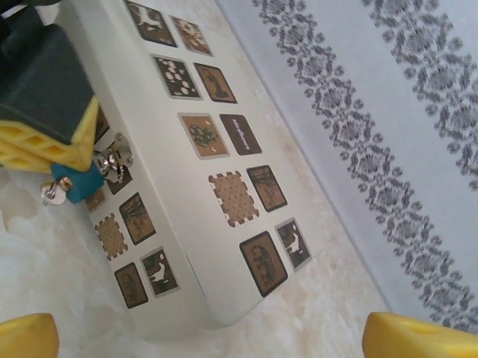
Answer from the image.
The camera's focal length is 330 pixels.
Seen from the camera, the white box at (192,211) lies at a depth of 20.7 cm.
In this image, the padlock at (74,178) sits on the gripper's left.
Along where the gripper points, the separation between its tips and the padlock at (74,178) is 9.8 cm.
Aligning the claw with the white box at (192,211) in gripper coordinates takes 1.0 cm left and 2.1 cm down.
